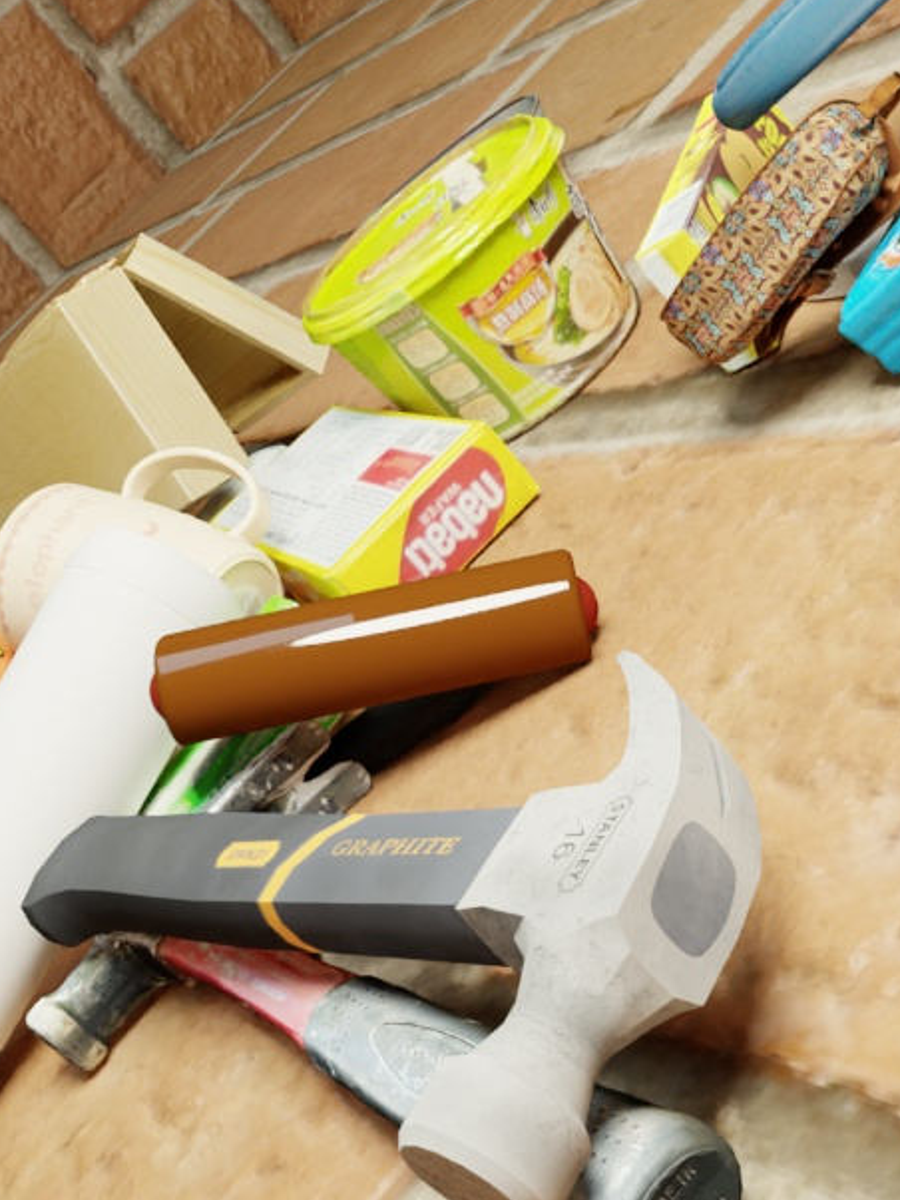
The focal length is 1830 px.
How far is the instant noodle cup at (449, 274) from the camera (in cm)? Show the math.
Opposite edges: (315, 343), (562, 130)
Real size: about 15.0 cm
Apparent size = sqrt((562 - 315)^2 + (343 - 130)^2) = 326 px
Depth = focal length * real size / apparent size = 1830 * 15.0 / 326 = 84.2 cm
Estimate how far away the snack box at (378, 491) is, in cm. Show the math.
Opposite edges: (260, 541), (537, 483)
Real size: about 12.7 cm
Apparent size = sqrt((537 - 260)^2 + (541 - 483)^2) = 283 px
Depth = focal length * real size / apparent size = 1830 * 12.7 / 283 = 82.1 cm
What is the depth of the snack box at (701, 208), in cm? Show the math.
Opposite edges: (775, 107), (647, 280)
Real size: about 8.7 cm
Apparent size = sqrt((775 - 647)^2 + (280 - 107)^2) = 215 px
Depth = focal length * real size / apparent size = 1830 * 8.7 / 215 = 74.1 cm
